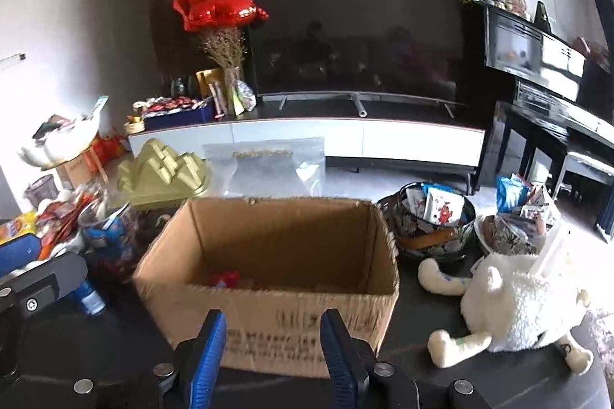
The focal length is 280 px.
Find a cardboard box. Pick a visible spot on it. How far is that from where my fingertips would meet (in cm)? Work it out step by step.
Where the fingertips would meet: pixel (275, 317), depth ≈ 12.9 cm
Cardboard box: pixel (305, 257), depth ≈ 36.4 cm
Forward = object depth - fingertip depth = 36.4 - 12.9 = 23.5 cm
Right of the fingertips ≈ 4.1 cm
Down from the fingertips ≈ -1.5 cm
Distance = √(forward² + right² + down²) = √(23.5² + 4.1² + (-1.5)²) = 23.9 cm
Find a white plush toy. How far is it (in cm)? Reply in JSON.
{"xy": [497, 310], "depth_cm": 25.3}
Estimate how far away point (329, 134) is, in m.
1.24
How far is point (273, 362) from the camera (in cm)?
28.1
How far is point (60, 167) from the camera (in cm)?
171.8
